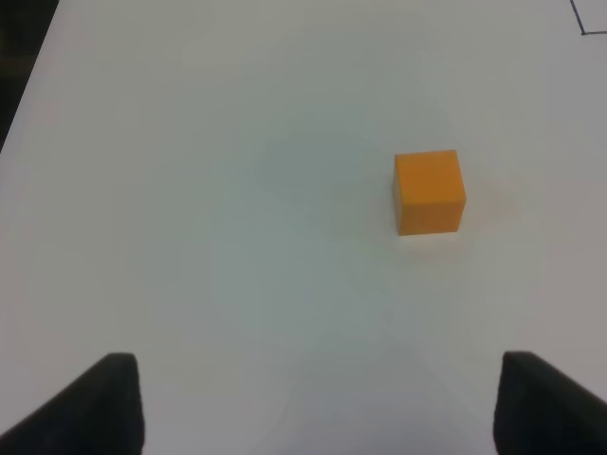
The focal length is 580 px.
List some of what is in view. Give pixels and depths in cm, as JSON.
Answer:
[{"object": "orange cube", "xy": [431, 191], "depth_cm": 36.3}]

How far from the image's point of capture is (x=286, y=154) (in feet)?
1.444

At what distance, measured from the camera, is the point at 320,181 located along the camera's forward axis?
1.392 feet

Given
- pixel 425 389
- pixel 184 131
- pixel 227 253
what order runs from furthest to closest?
1. pixel 184 131
2. pixel 227 253
3. pixel 425 389

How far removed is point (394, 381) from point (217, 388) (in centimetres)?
10.7

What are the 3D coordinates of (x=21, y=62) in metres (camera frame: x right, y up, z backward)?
(-0.249, 0.144, -0.517)

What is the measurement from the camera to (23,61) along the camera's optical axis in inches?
20.38

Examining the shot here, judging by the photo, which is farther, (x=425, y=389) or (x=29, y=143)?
(x=29, y=143)

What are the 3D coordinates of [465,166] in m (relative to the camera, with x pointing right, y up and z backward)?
(0.118, 0.042, -0.420)

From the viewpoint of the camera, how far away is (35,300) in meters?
0.395

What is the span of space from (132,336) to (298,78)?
0.244 metres

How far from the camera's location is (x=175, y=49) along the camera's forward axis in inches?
20.02

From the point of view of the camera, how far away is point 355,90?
0.467m

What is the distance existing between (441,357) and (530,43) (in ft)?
0.919

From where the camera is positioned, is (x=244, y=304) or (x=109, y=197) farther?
(x=109, y=197)

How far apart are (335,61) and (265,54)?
0.061m

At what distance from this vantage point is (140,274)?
0.398 meters

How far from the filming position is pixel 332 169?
0.429 metres
